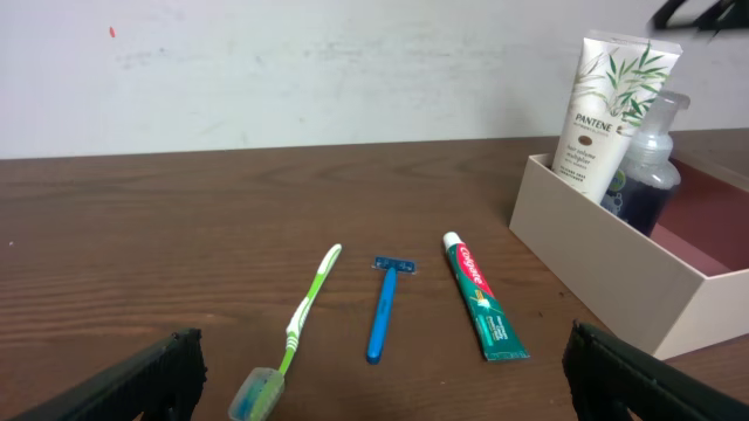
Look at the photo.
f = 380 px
The white tube: how wide, in centimeters?
~6.1 centimetres
How far away from the viewer does the white tube sit, in centimeters?
~29.3 centimetres
